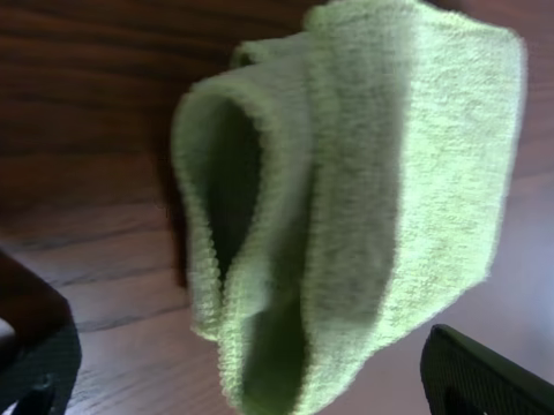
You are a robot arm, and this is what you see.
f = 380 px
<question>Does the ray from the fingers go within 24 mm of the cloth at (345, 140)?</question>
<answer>no</answer>
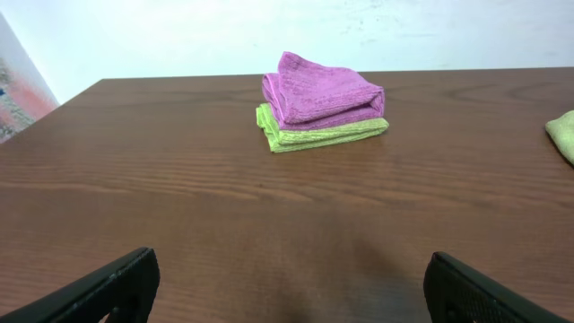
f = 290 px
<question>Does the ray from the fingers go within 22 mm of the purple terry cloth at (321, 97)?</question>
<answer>no</answer>
